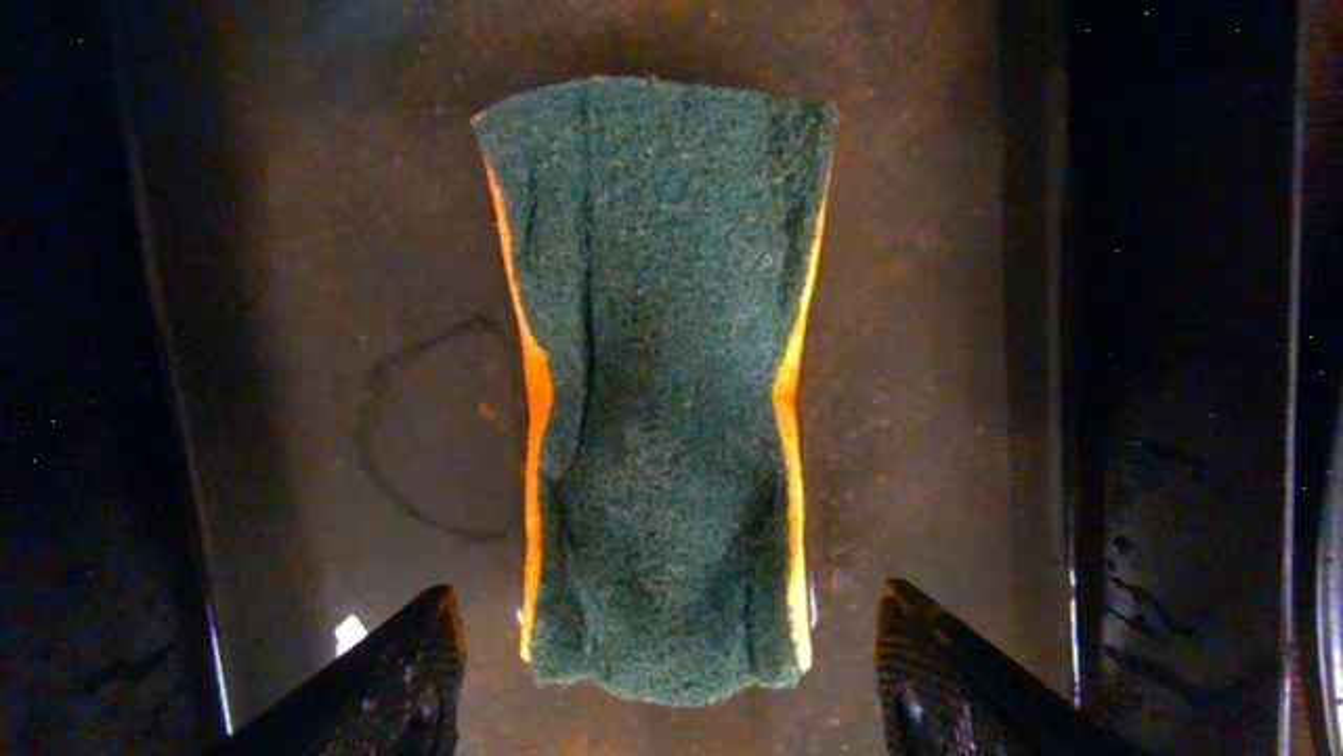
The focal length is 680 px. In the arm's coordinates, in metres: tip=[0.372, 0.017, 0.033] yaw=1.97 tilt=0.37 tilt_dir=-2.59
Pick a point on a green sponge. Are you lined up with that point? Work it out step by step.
Green sponge: at (659, 177)
Spot straight below the gripper: (670, 593)
Error right in the image ≈ -0.002 m
Error up in the image ≈ 0.062 m
Image right, in the arm's axes = (cos(yaw), sin(yaw)) = (cos(1.97), sin(1.97)) = (-0.389, 0.921)
Image up, in the arm's axes = (-sin(yaw), cos(yaw)) = (-0.921, -0.389)
Move = error right × image right + error up × image up = -0.002 × (-0.389, 0.921) + 0.062 × (-0.921, -0.389) = (-0.056, -0.026) m
Target = tip + move = (0.372, 0.017) + (-0.056, -0.026) = (0.316, -0.009) m
Distance to move = √((-0.056)² + (-0.026)²) = 0.062 m
Lined up (within 0.02 m)? 0.062 ≥ 0.02, so no
